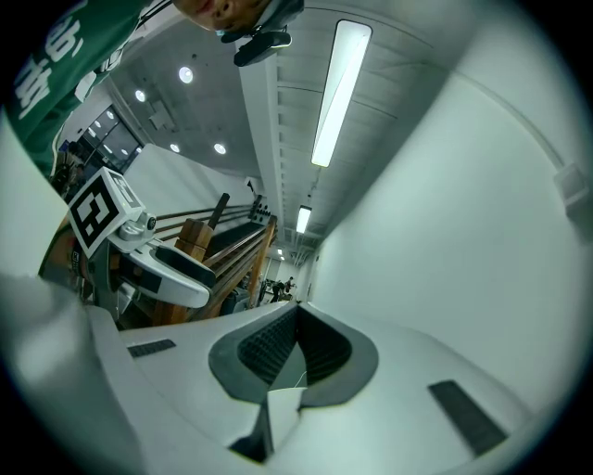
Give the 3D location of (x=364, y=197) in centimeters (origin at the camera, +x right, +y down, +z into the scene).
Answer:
(70.1, -40.7, 138.2)

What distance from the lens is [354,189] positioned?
1.795 m

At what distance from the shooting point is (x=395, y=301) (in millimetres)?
589

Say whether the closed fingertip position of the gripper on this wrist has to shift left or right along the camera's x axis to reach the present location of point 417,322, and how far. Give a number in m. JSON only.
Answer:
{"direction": "right", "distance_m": 0.488}

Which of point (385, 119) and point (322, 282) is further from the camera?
point (322, 282)

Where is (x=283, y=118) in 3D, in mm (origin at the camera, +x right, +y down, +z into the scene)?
(-159, -1189, 1172)

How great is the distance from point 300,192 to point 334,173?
75.7 cm

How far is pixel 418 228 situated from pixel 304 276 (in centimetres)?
347.8

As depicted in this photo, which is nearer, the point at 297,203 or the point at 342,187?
the point at 342,187

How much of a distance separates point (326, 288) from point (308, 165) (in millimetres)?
1724

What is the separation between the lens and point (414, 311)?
1.468 feet

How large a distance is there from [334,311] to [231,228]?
3391mm

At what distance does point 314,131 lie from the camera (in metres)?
1.247

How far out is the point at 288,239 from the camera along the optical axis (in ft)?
12.646

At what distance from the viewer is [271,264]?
403.5 cm

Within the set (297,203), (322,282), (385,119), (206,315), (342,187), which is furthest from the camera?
(297,203)

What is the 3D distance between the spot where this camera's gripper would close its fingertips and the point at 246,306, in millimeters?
2392

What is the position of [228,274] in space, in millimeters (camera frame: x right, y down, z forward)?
(-861, 475, 1574)

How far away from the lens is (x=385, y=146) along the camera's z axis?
3.410 ft

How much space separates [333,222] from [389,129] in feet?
6.283

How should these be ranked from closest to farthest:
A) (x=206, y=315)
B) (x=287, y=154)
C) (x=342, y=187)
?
(x=206, y=315) < (x=287, y=154) < (x=342, y=187)

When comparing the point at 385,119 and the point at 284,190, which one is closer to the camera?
the point at 385,119

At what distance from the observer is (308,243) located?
379.5 cm

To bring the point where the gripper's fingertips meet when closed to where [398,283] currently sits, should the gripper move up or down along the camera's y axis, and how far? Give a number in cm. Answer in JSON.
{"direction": "down", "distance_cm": 19.4}

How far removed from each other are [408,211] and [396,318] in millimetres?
575

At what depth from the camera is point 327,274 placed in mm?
2130

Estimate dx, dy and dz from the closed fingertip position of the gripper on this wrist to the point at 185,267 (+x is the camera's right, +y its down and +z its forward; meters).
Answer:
(-0.163, -0.004, 0.067)
